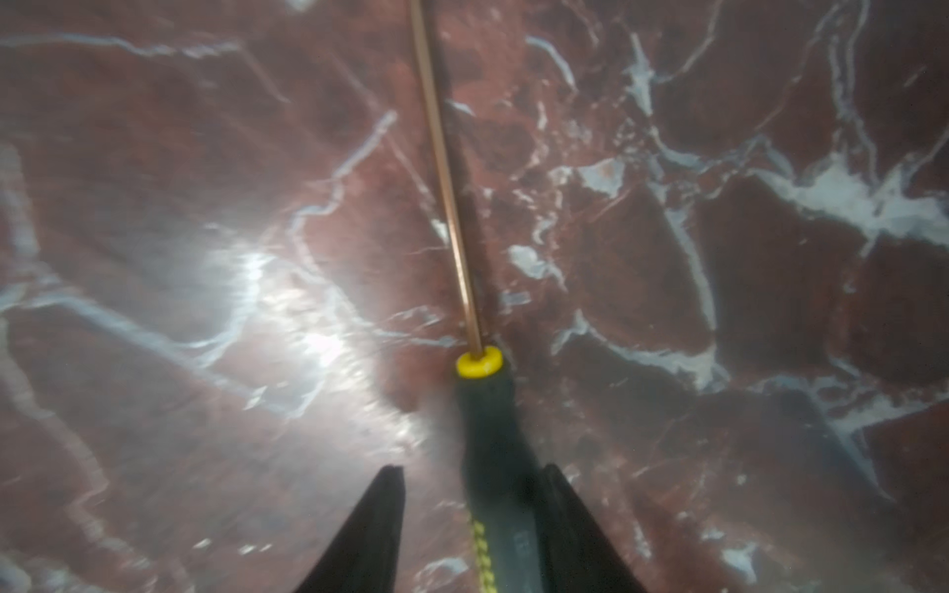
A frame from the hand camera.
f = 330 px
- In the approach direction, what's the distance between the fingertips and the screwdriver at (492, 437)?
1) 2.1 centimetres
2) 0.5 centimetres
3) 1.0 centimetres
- 1)
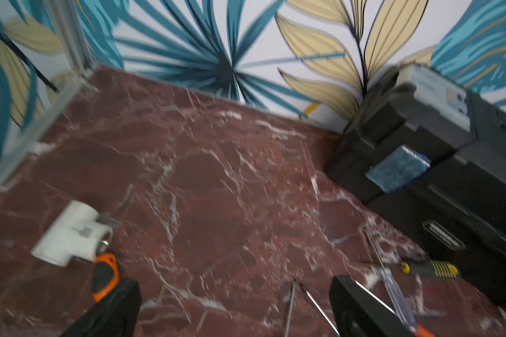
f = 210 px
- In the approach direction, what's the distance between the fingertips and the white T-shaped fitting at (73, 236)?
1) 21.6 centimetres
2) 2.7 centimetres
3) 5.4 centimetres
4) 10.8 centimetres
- 4)
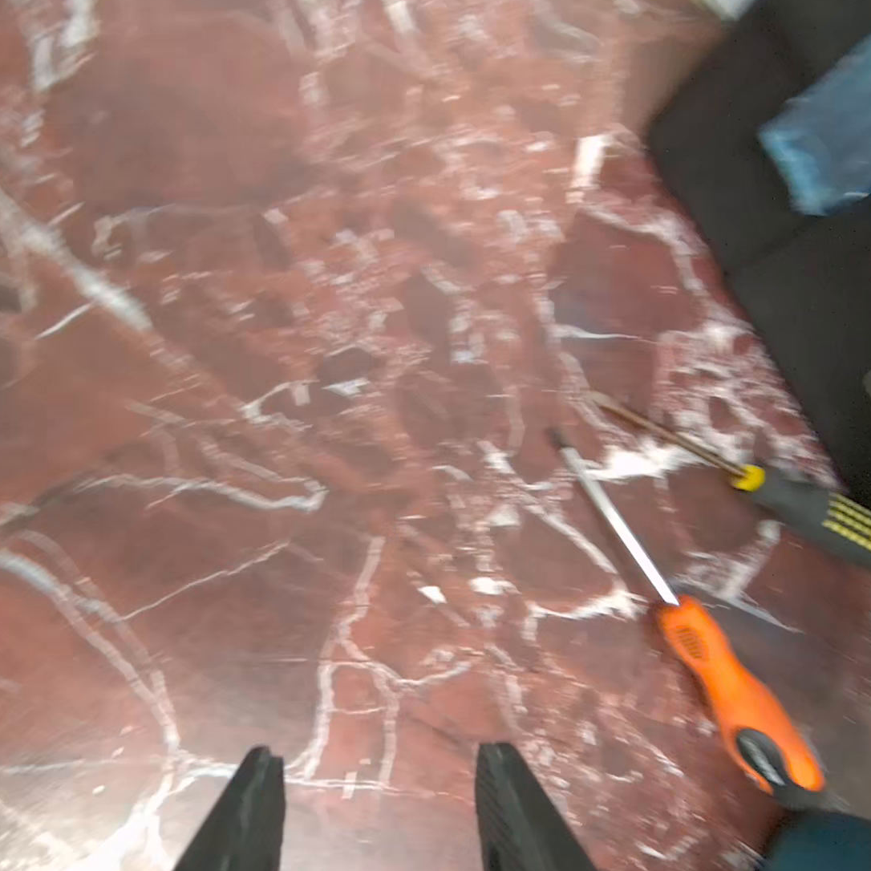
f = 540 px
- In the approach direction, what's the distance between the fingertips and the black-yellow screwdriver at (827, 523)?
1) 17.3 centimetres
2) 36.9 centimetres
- 1)
